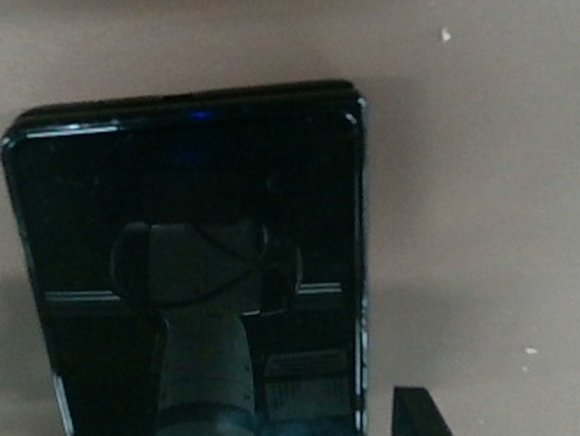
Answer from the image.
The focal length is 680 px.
Query: What distance separates the phone at 195,326 from the camera, in inches? Just the number.
Result: 5.9
Query: What's the depth of point 181,231 in this frame, in inches? Just the number.
Result: 5.5
Query: distance point 347,287 and the phone at 195,326
(Unit: inches) Just the number.
Result: 1.3
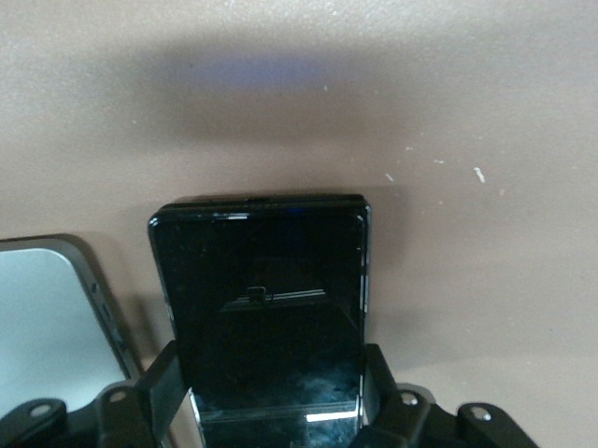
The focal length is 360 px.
Query: What distance separates the slim black glossy rectangular phone at 266,308 from the camera, in inches? Just the number.
Result: 5.0
Query: What's the depth of point 122,357 in this frame, in inches? Just the number.
Result: 6.2
Query: distance the slim black glossy rectangular phone at 266,308 and point 393,33
(Unit: inches) Just the number.
Result: 3.8
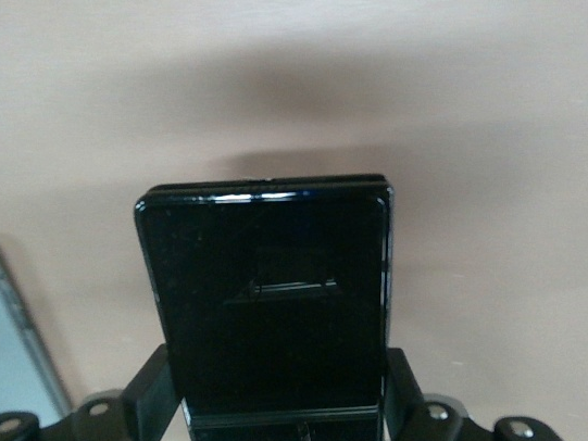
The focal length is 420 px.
Query: What distance separates the black phone at 272,295 from the camera, in inches? Just the number.
Result: 5.0
Query: What's the depth of point 366,121 in this frame, in inches? Just the number.
Result: 6.9
Query: distance point 48,349 and point 269,185
(Unit: inches) Just the number.
Result: 7.6
